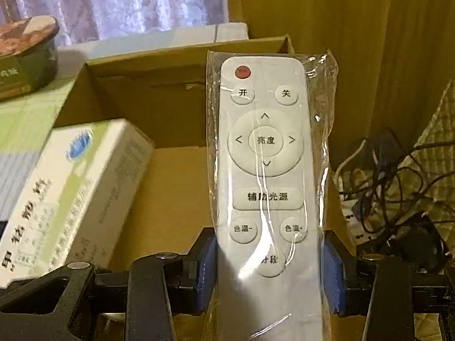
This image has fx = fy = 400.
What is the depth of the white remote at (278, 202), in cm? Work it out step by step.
Actual size ≈ 3.4 cm
Edge pixels: (216, 204), (316, 202)
Size in the image = sqrt((316 - 216)^2 + (204 - 202)^2) = 100 px
Distance from the camera = focal length * actual size / size in the image = 400 * 3.4 / 100 = 13.6 cm
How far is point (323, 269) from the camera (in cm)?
12.6
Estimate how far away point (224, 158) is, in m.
0.14
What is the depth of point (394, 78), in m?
0.83
